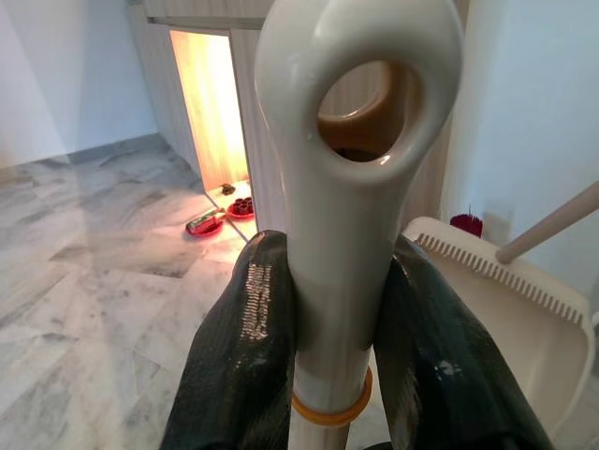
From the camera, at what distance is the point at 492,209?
1.010 m

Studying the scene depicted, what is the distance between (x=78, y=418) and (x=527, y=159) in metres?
1.236

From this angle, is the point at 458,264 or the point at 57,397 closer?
the point at 458,264

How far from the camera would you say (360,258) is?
68mm

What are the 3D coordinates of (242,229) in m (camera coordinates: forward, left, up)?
(1.571, 0.249, -0.021)

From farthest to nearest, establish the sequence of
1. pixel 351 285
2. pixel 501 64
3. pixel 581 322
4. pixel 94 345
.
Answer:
1. pixel 94 345
2. pixel 501 64
3. pixel 581 322
4. pixel 351 285

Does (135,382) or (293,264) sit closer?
(293,264)

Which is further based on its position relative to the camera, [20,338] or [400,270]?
[20,338]

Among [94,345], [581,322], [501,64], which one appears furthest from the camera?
[94,345]

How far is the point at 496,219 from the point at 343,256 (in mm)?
1070

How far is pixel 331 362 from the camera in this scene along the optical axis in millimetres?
87

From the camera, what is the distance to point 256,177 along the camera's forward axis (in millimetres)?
1178

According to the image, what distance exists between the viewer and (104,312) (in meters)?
1.229

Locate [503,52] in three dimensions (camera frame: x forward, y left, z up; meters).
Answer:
(0.862, -0.448, 0.385)

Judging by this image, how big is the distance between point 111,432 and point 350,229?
1070 mm

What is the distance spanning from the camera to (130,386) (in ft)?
3.261

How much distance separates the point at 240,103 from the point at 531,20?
71.8cm

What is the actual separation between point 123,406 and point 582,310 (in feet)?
3.241

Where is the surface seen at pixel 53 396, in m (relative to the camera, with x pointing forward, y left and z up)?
(0.989, 0.646, -0.443)

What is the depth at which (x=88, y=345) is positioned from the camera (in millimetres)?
1120

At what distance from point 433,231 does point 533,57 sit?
1.987 feet

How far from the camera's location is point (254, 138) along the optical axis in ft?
3.572

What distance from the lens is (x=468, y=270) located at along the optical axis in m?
0.463
